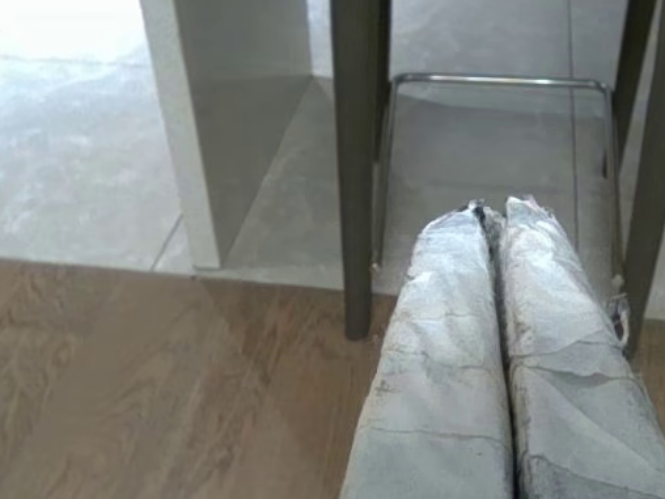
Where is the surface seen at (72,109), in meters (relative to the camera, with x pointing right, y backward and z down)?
(-0.461, -1.583, -0.249)

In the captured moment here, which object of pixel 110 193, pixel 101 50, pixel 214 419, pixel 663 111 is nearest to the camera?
pixel 663 111

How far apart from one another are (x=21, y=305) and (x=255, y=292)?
30.9 cm

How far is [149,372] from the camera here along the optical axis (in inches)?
42.05

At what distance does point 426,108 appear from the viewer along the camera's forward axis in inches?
60.51

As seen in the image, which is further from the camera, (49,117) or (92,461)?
(49,117)

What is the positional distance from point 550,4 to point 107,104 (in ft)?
3.170

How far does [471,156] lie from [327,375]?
0.529 meters

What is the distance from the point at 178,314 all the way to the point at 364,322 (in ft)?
0.830

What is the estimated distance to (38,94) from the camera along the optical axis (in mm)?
1631

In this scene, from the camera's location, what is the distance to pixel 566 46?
5.639 ft

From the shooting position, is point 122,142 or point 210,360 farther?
point 122,142

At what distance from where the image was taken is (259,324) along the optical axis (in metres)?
1.126

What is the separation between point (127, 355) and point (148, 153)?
18.41 inches

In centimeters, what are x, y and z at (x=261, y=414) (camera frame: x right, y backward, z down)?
(-8.2, -100.8, 19.4)

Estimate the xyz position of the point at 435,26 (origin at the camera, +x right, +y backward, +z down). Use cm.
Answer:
(21.9, -180.3, -46.8)

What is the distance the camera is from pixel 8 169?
143.2 cm

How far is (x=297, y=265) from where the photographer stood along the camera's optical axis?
1212 millimetres

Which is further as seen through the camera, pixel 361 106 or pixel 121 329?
pixel 121 329

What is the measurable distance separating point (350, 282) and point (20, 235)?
0.548 metres

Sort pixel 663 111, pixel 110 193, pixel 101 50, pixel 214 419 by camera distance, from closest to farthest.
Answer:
1. pixel 663 111
2. pixel 214 419
3. pixel 110 193
4. pixel 101 50

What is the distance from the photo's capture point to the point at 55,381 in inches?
41.89

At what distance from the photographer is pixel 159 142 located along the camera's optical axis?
1485 millimetres
